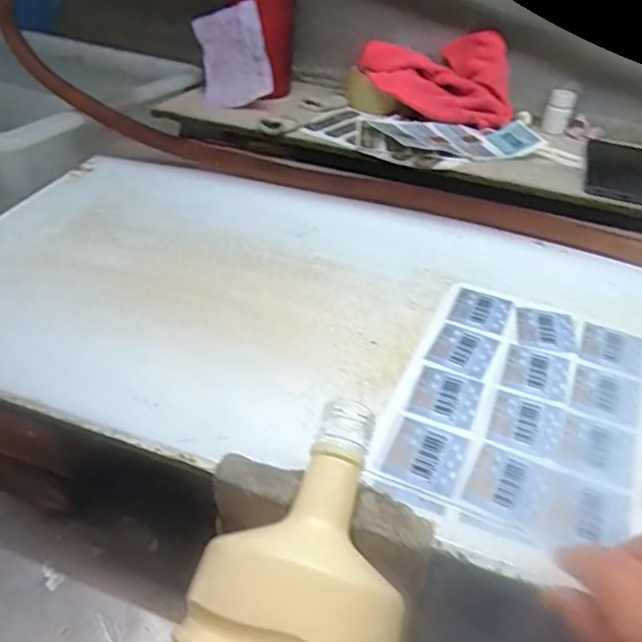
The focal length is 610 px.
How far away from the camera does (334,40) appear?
819mm

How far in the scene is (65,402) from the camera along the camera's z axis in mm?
413

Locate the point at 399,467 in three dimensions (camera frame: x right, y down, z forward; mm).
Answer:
(47, 88, 371)

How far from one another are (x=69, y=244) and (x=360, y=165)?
30.1 centimetres

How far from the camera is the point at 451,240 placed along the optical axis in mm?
574

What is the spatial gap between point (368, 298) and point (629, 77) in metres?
0.492

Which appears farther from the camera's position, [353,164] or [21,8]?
[21,8]

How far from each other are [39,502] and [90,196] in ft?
0.992

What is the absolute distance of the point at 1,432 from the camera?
42.9 cm

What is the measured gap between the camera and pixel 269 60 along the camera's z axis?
0.747m

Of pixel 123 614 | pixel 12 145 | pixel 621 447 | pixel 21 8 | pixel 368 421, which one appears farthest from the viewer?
pixel 21 8

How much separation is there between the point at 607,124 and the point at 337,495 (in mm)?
667

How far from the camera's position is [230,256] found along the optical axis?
1.773 ft

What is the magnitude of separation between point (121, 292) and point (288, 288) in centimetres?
13.5

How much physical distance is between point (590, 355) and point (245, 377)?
0.833 feet

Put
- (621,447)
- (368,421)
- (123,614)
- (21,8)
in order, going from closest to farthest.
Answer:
(368,421) < (621,447) < (123,614) < (21,8)

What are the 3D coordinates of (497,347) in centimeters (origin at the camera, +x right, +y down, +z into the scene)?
(13.1, 2.0, 45.6)

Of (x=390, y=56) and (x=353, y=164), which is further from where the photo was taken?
(x=390, y=56)

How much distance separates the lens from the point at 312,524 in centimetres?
30.2

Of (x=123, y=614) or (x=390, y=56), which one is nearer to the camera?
(x=123, y=614)

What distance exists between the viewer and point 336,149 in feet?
2.224

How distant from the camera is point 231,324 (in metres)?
0.472

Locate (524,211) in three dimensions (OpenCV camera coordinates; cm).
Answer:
(20.4, -10.9, 61.4)
